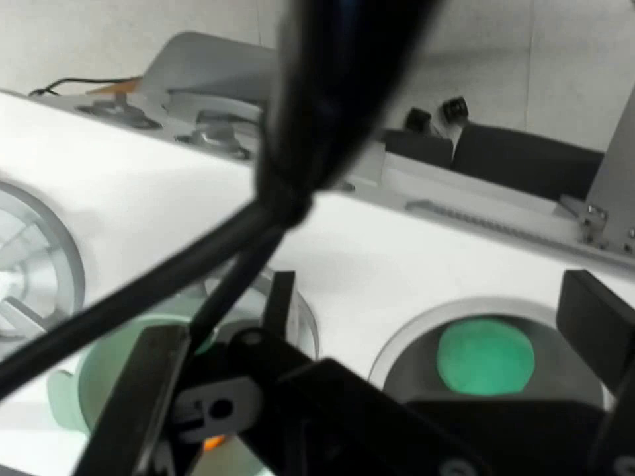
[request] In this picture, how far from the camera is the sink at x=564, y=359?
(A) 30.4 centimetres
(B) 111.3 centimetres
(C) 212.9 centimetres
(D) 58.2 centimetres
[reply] (A)
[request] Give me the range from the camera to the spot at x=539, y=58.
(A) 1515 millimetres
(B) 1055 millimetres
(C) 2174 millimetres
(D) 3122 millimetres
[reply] (B)
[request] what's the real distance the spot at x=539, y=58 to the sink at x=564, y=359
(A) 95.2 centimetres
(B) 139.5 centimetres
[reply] (A)
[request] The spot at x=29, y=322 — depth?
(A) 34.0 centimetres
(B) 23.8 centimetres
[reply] (A)
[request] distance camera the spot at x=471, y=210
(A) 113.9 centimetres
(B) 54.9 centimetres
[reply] (B)
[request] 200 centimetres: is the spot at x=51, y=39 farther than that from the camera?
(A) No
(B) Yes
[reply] (A)
